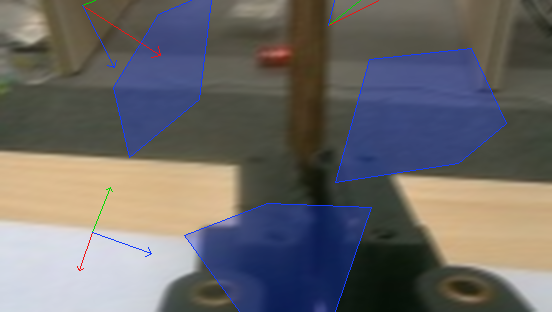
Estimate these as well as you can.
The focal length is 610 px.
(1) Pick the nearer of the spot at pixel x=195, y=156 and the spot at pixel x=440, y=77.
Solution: The spot at pixel x=195, y=156.
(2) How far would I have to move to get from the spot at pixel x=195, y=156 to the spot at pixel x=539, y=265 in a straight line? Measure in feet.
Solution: 3.9 ft.
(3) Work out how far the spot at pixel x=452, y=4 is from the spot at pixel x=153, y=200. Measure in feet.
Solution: 6.3 ft.
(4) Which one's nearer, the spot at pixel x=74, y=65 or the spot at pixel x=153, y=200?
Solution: The spot at pixel x=153, y=200.
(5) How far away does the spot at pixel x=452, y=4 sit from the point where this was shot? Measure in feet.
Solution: 7.0 ft.
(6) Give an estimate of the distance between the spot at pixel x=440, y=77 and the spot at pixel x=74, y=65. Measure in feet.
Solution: 3.5 ft.
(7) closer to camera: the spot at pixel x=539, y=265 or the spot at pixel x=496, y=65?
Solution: The spot at pixel x=539, y=265.
